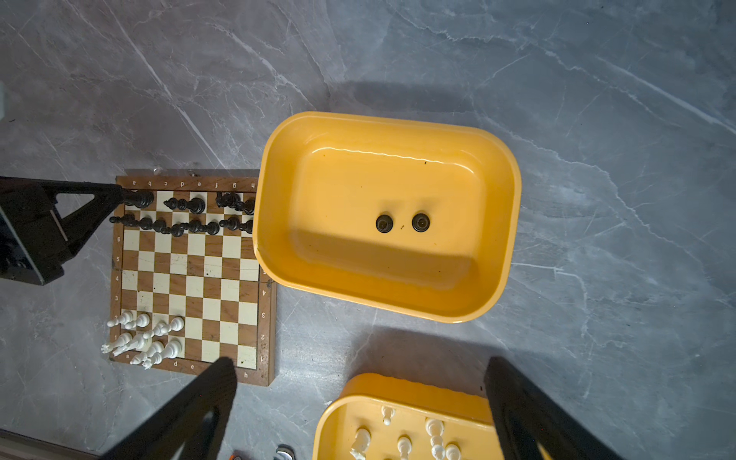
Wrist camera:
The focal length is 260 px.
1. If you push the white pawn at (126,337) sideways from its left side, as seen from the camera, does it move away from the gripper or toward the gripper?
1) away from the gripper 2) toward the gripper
2
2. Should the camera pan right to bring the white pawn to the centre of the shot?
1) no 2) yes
1
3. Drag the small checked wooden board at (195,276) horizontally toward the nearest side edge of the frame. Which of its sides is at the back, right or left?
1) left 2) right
2
